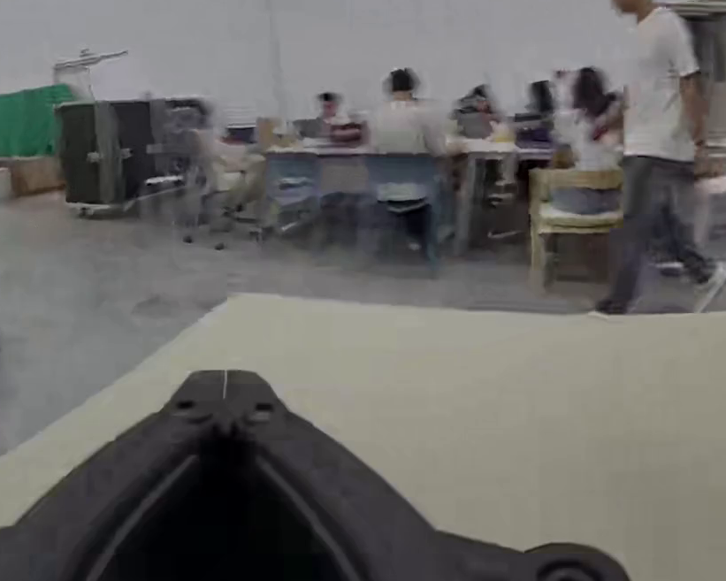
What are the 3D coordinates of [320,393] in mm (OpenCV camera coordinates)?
(-83, 223, 1081)

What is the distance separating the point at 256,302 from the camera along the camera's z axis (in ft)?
5.148

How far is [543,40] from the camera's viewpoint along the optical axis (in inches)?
204.65

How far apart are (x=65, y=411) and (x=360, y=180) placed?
2.485 m

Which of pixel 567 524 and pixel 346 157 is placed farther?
pixel 346 157

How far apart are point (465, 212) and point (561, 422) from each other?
281.6 centimetres

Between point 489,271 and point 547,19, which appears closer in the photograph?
point 489,271

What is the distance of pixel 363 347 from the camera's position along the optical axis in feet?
4.195

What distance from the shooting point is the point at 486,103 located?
14.684 feet

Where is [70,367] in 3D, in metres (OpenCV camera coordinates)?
(-1.264, 0.407, 1.995)

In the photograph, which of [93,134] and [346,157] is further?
[93,134]

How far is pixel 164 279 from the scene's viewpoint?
317.2cm

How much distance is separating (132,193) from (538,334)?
4.880 meters

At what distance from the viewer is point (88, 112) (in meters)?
4.364

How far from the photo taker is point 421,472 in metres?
0.842

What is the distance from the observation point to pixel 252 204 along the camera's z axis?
418.1 cm

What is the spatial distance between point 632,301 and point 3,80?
381.78 inches

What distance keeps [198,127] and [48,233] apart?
2089mm

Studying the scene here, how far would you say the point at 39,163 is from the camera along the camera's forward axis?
6328 millimetres

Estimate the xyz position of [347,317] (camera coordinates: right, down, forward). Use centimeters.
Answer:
(-4.1, 7.9, 146.5)

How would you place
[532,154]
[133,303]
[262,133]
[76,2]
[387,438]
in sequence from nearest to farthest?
1. [387,438]
2. [133,303]
3. [532,154]
4. [262,133]
5. [76,2]

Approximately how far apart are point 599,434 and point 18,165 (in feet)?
25.525

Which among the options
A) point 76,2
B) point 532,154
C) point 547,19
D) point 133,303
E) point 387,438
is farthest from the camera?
point 76,2
